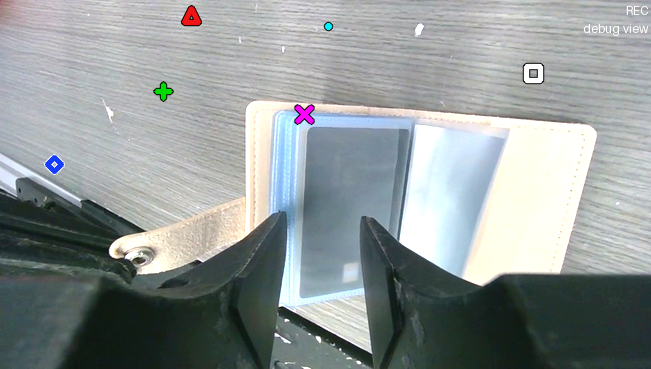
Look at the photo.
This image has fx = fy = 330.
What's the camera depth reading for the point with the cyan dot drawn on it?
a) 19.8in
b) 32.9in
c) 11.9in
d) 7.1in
d
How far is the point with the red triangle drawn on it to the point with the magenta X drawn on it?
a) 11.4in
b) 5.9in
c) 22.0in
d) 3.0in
b
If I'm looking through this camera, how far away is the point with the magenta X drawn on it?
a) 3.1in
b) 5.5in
b
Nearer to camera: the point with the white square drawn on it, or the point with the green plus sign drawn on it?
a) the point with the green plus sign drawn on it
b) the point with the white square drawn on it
b
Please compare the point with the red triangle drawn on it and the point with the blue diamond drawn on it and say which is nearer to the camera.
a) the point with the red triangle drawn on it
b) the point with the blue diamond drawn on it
a
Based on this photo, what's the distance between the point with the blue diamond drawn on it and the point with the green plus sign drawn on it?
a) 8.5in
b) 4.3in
a
